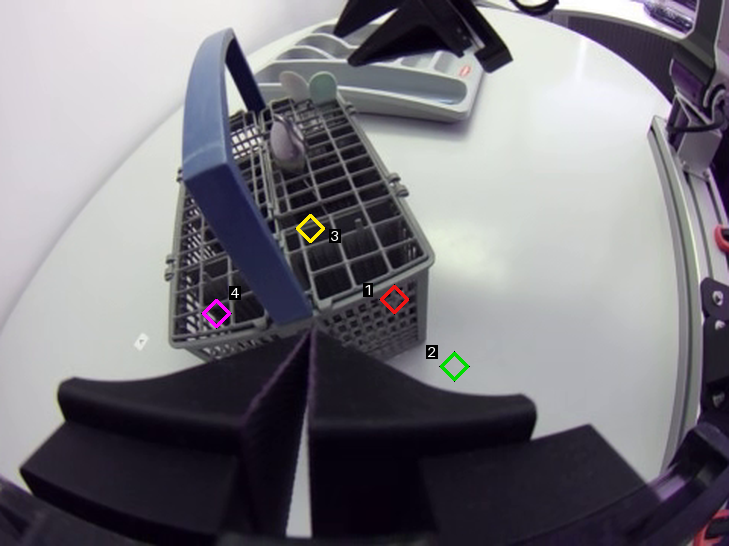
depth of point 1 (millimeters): 186
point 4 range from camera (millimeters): 175
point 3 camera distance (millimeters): 189
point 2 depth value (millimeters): 254
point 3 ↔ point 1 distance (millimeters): 61
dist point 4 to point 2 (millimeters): 177
